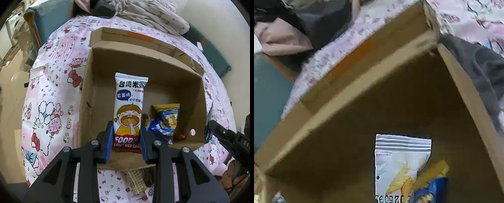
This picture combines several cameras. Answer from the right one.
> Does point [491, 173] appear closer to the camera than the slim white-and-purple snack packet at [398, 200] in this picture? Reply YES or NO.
NO
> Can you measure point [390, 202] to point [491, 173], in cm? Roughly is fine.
around 14 centimetres
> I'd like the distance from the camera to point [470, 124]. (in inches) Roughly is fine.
around 10 inches
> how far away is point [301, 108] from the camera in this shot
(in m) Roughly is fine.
around 0.44 metres
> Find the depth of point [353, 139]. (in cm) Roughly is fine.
around 27 centimetres
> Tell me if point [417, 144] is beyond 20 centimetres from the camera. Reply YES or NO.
NO
